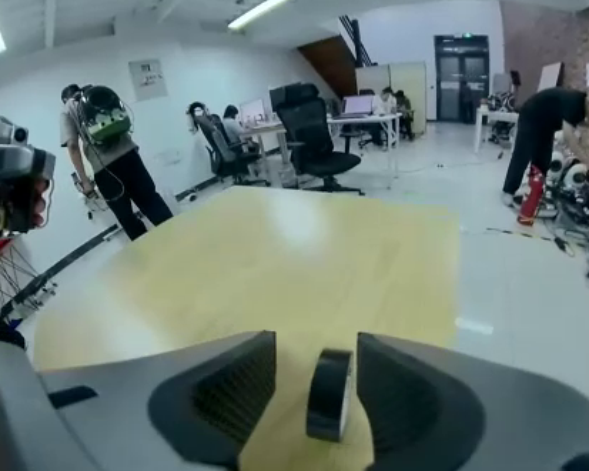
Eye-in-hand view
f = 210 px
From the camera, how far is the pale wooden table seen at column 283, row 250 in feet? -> 1.0 feet.
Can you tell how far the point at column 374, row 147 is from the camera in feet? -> 12.0 feet.
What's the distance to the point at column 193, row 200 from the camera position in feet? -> 10.3 feet.
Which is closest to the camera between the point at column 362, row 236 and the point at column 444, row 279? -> The point at column 444, row 279.
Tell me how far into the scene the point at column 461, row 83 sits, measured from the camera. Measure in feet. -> 15.7 feet.
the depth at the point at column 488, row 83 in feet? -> 13.8 feet.
